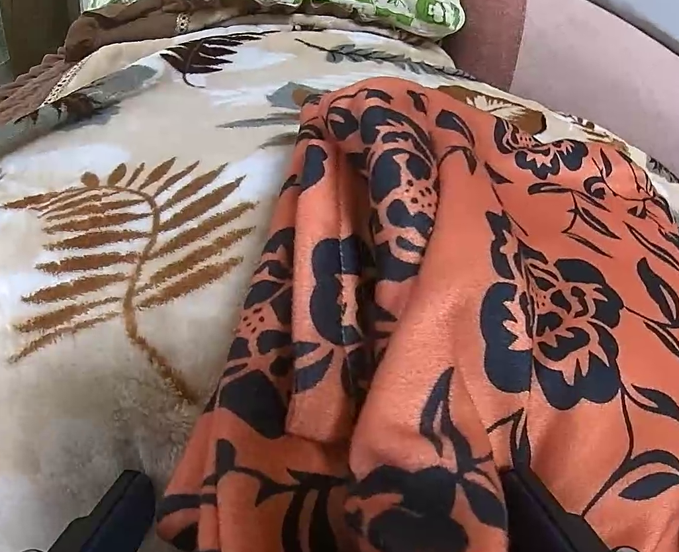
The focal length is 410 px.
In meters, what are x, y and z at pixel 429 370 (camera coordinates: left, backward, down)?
(-0.019, -0.083, 0.020)

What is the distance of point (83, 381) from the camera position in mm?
106

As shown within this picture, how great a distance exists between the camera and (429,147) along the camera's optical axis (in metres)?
0.13

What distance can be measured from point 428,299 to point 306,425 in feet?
0.13

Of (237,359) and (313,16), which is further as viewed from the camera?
(313,16)

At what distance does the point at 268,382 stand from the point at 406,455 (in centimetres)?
4.0

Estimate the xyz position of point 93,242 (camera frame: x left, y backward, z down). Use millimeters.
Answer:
(107, -156, -19)

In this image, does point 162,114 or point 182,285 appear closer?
point 182,285

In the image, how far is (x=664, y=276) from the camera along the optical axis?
143mm

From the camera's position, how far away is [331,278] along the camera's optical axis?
10.8 cm

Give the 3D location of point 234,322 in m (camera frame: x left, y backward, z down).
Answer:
(0.034, -0.129, 0.014)

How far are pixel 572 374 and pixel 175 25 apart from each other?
1.593ft

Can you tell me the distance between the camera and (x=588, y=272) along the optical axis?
0.14 m

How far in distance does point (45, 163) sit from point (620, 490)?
32.8cm

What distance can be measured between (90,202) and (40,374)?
0.350 feet

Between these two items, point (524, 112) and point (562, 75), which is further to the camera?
point (562, 75)

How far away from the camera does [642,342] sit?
0.368 ft

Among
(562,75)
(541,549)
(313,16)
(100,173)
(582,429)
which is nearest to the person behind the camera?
(541,549)

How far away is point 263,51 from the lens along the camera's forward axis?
0.36 metres

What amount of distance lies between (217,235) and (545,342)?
0.13 m

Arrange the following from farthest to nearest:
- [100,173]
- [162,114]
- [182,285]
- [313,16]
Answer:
[313,16], [162,114], [100,173], [182,285]

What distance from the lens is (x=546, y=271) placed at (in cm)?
13.5

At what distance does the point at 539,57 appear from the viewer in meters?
0.47
